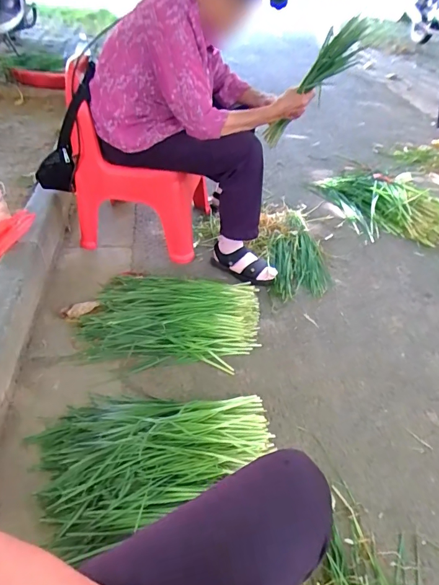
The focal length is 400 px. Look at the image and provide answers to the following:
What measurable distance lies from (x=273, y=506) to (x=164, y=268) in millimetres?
1044

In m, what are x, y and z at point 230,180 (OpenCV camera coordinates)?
(0.031, -0.318, 1.132)

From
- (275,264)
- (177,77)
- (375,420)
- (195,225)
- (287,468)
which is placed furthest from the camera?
(195,225)

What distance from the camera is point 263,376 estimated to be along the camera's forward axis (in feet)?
3.33

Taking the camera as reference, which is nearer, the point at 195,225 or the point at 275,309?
the point at 275,309

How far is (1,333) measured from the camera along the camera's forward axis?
0.93 m

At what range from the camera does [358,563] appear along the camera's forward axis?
2.330ft

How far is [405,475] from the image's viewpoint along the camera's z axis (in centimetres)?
85.2

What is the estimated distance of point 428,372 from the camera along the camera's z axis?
107.5 cm

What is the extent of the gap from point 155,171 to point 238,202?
27.6 cm

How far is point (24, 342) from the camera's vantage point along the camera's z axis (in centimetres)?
109.1

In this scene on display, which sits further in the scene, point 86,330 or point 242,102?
point 242,102

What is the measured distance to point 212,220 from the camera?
1.54 m

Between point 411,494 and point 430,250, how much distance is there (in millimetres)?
985

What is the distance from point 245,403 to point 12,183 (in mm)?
1393

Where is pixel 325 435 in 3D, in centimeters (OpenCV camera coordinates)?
(24.2, 32.7, 91.3)

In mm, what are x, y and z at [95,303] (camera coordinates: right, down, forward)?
(-354, 33, 1142)

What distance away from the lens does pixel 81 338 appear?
1076 millimetres

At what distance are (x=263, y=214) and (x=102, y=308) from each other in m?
0.76

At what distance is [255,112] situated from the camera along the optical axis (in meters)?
1.05

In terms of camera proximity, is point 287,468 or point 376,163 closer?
point 287,468

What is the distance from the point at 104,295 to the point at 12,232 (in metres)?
0.35

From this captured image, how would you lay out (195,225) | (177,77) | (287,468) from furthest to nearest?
1. (195,225)
2. (177,77)
3. (287,468)
